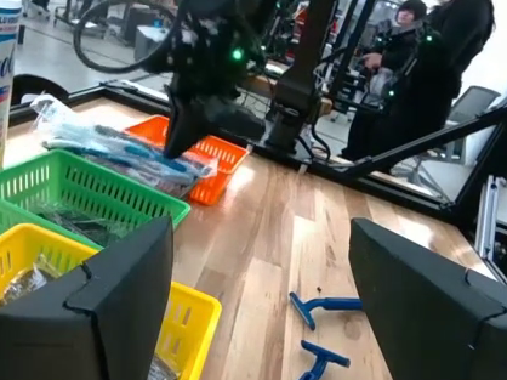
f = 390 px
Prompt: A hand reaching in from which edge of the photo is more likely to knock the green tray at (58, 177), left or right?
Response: Left

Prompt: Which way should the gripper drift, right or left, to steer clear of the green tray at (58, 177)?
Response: Right

